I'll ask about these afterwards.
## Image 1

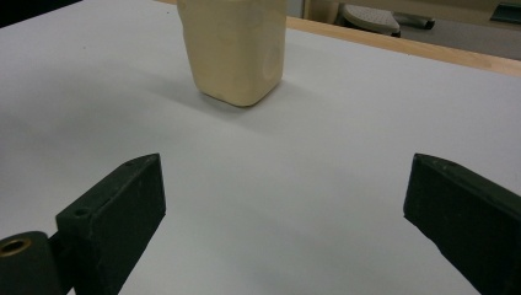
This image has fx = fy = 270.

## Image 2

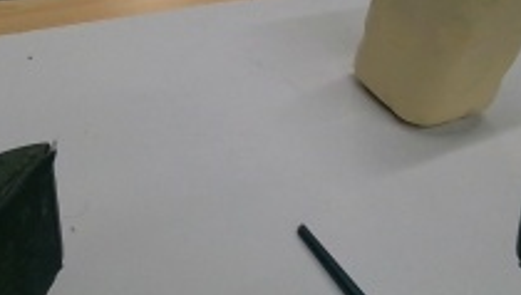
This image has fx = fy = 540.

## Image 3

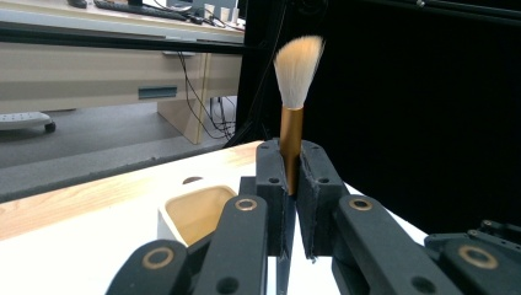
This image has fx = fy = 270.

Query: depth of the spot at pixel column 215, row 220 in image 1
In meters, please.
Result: 0.191 meters
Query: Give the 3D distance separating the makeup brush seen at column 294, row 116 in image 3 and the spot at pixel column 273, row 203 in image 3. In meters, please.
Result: 0.032 meters
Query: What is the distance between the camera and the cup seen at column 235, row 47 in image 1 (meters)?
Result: 0.224 meters
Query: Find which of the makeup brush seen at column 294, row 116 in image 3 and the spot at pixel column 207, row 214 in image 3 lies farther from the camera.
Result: The spot at pixel column 207, row 214 in image 3
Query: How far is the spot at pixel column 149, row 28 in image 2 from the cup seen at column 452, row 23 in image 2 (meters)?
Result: 0.226 meters
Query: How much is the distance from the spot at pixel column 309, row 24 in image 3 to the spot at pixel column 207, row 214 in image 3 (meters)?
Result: 1.310 meters
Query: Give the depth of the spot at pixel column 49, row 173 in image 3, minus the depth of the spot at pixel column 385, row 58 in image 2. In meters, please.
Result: 0.915 meters
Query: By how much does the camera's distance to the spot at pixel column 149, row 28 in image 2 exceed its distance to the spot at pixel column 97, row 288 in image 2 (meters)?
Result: 0.179 meters
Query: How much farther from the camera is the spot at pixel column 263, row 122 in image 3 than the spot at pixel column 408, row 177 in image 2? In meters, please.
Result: 1.268 meters
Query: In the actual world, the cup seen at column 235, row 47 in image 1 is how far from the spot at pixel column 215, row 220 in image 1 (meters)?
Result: 0.141 meters
